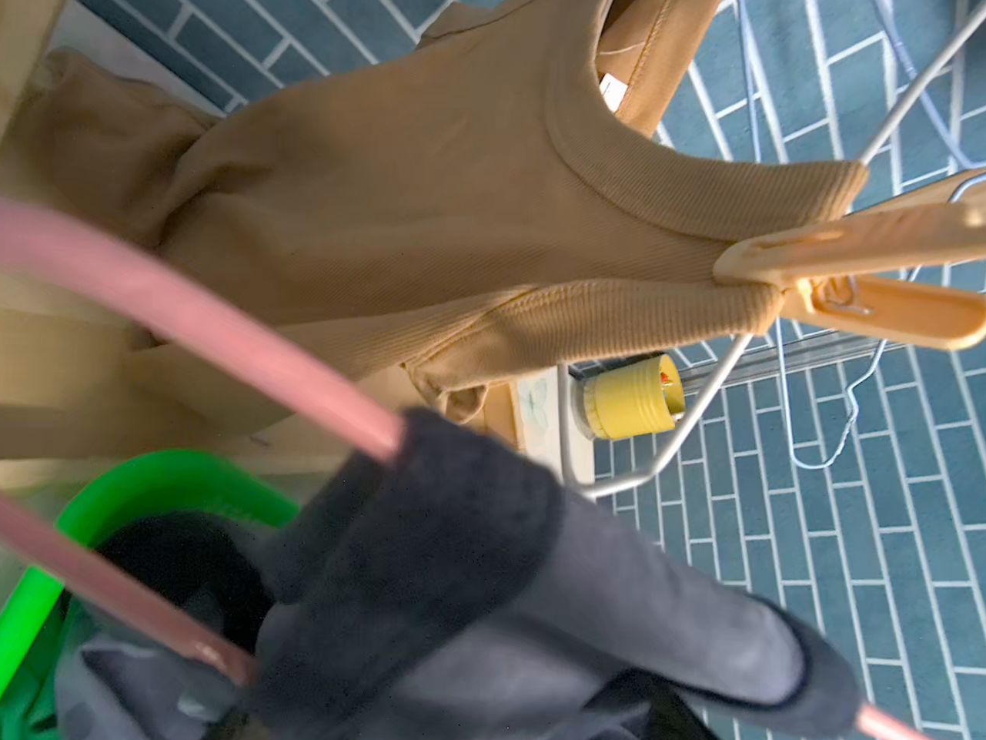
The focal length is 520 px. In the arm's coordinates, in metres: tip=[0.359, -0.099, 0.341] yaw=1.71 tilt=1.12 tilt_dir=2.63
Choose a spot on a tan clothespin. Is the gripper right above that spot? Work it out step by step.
Tan clothespin: at (853, 273)
Going straight down, the gripper lands at: (455, 702)
Error right in the image ≈ 0.050 m
Error up in the image ≈ 0.081 m
Image right, in the arm's axes = (cos(yaw), sin(yaw)) = (cos(1.71), sin(1.71)) = (-0.139, 0.990)
Image up, in the arm's axes = (-sin(yaw), cos(yaw)) = (-0.990, -0.139)
Move = error right * image right + error up * image up = 0.050 * (-0.139, 0.990) + 0.081 * (-0.990, -0.139) = (-0.087, 0.038) m
Goal = tip + move = (0.359, -0.099) + (-0.087, 0.038) = (0.272, -0.061) m
Length of the move = sqrt((-0.087)^2 + 0.038^2) = 0.095 m
Lined up (within 0.02 m)? 0.095 >= 0.02, so no
